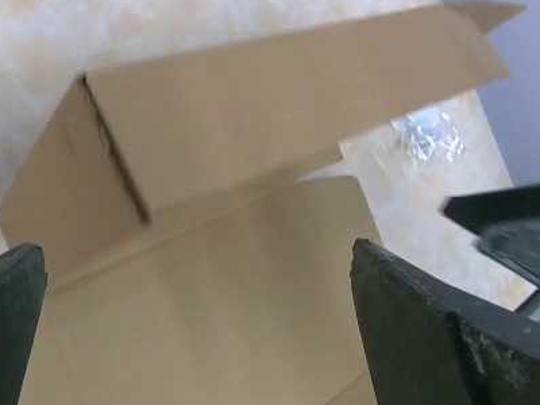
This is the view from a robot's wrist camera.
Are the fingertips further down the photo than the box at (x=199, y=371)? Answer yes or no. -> No.
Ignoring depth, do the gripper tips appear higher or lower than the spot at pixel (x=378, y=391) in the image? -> Higher.
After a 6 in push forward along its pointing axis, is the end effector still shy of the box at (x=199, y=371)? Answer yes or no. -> No.
